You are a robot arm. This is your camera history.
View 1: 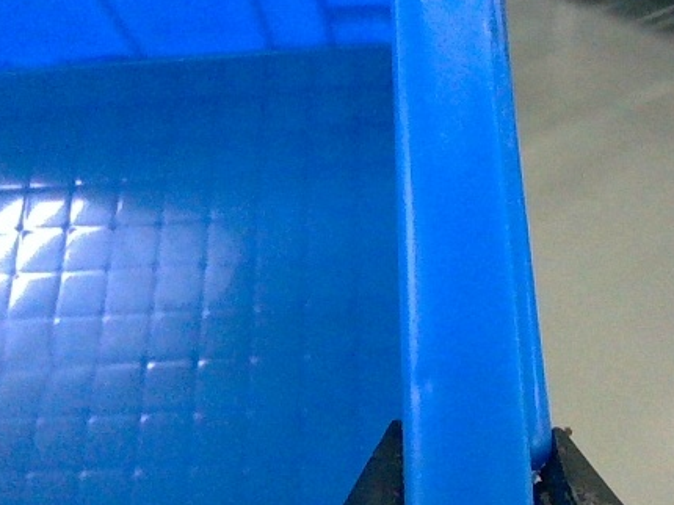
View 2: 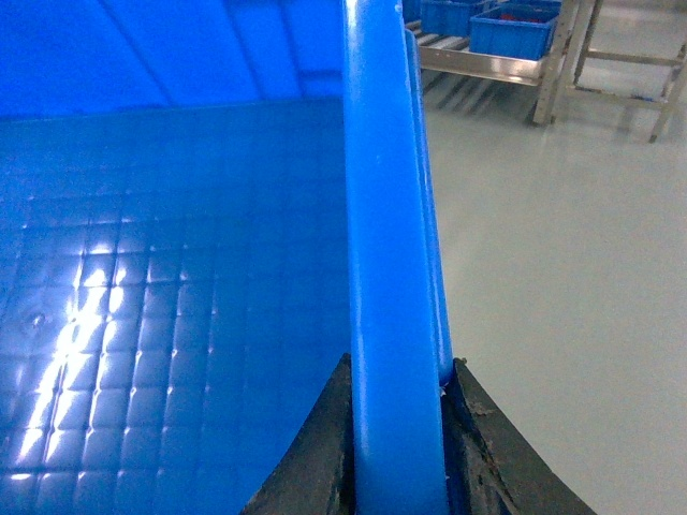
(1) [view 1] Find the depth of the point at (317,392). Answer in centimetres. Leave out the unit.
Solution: 23.6
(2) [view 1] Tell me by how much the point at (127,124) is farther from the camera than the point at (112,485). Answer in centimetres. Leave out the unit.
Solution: 6.3
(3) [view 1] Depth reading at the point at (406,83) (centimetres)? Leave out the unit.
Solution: 9.4
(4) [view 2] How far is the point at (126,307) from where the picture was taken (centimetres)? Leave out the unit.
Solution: 25.5
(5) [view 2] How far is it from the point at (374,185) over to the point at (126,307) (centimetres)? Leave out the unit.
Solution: 22.2
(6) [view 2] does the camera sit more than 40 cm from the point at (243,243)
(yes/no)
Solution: no
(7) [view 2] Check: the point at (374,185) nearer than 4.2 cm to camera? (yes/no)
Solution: no
